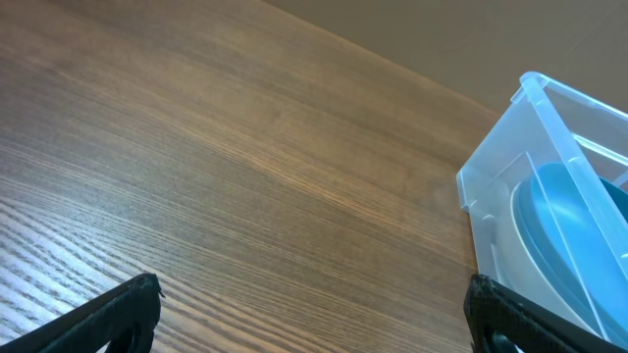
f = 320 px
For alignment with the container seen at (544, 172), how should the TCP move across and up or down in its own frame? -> The sideways and vertical offset from the gripper's axis to the container seen at (544, 172) is 19.2 cm right and 4.0 cm down.
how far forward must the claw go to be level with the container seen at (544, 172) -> 16.9 cm ahead.
